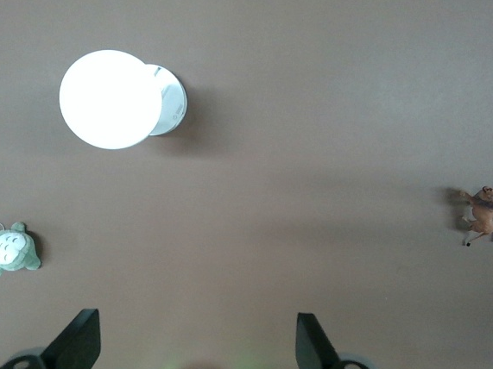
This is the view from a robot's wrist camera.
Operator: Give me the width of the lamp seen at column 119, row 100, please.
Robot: Approx. 11.4 centimeters
